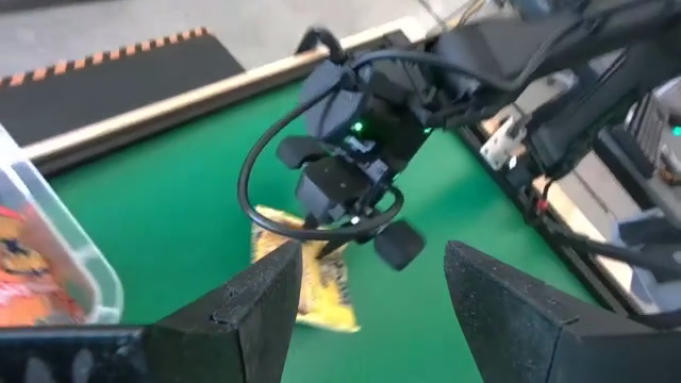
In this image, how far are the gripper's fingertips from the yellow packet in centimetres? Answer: 27.1 centimeters
